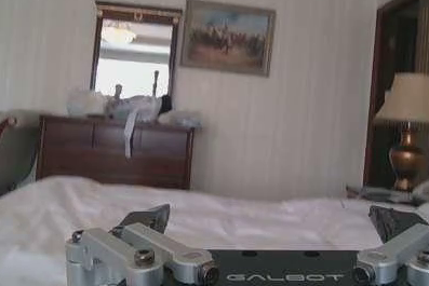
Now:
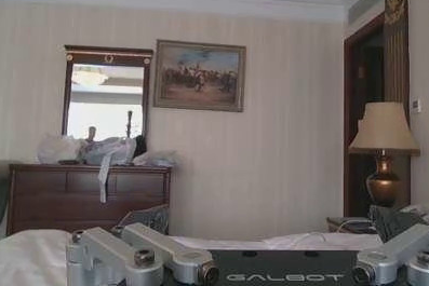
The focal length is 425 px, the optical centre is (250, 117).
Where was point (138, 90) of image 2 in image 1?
[166, 49]
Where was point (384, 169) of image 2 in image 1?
[408, 142]
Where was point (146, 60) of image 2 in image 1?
[175, 20]
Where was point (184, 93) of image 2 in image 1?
[211, 54]
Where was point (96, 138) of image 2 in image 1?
[123, 96]
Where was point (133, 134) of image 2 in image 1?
[159, 93]
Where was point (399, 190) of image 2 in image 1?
[421, 164]
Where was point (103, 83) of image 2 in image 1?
[131, 41]
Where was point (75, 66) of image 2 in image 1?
[104, 22]
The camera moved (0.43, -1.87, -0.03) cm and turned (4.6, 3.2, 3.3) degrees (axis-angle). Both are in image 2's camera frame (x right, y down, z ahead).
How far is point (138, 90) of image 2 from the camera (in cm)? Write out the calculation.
In image 1: (166, 49)
Lens distortion: small
Corrected for the turn = (166, 49) rotated by (-4.6, -3.2, -3.3) degrees = (139, 89)
Parallax in x = 139 − 138 = 1 px, too small to triangulate
Depth by eye ≈ 372.3 cm
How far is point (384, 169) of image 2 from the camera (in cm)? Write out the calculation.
In image 1: (408, 142)
Lens distortion: small
Corrected for the turn = (408, 142) rotated by (-4.6, -3.2, -3.3) degrees = (385, 167)
Parallax in y = 167 − 169 = -2 px, too small to triangulate
Depth by eye ≈ 263.2 cm
